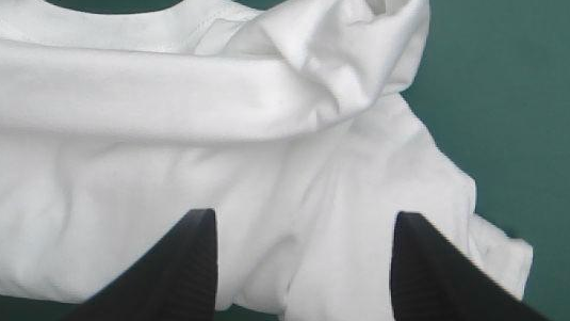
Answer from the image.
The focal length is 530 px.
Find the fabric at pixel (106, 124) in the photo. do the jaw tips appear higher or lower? Lower.
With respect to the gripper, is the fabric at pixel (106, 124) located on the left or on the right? Left.
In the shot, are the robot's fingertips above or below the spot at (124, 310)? Above.
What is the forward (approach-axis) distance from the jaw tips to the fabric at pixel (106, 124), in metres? 0.089 m.
